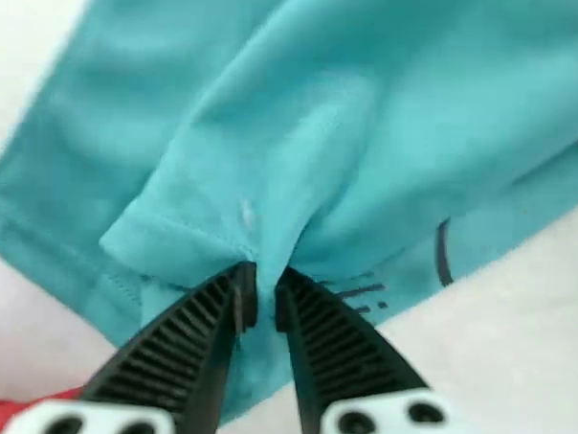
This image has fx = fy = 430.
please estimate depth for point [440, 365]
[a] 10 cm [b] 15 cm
b
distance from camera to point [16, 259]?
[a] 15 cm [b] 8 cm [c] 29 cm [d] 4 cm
a
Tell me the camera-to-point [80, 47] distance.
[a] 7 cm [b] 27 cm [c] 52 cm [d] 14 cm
d
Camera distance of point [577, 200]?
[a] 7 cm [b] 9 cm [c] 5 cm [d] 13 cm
d
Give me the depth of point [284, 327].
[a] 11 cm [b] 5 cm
a
